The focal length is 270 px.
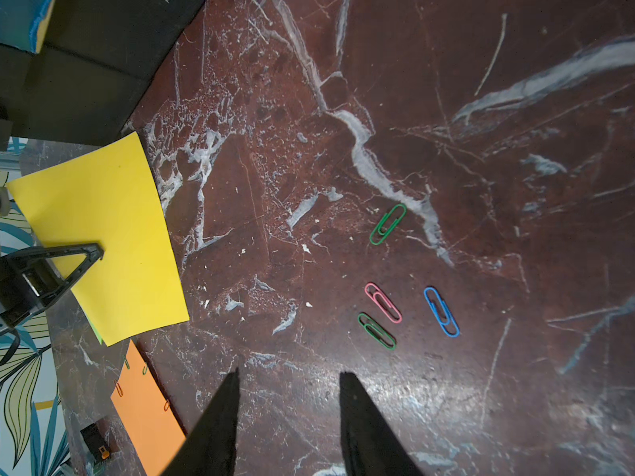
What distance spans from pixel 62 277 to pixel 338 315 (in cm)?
33.4

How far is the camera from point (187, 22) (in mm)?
236

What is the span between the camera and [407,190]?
0.166m

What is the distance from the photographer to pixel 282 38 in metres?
0.195

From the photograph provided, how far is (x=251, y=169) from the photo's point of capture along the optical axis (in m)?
0.221

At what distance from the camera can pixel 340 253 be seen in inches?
7.47

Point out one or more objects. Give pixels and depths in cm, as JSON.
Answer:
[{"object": "orange sheet", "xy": [144, 408], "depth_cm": 35.0}, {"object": "yellow sheet", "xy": [108, 230], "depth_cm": 30.3}]

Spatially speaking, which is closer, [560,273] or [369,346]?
[560,273]

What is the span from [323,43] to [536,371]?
0.703 feet

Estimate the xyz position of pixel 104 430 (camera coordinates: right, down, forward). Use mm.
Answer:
(-376, 317, 435)

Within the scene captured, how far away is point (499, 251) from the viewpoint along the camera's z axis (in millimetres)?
148

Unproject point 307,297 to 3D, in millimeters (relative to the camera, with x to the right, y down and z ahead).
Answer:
(-9, 42, 206)

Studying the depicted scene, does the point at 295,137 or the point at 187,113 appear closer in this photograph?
the point at 295,137

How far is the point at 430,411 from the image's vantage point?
172mm

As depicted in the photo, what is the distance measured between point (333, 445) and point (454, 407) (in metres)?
0.096

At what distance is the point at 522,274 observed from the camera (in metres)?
0.145

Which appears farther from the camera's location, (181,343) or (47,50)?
(181,343)
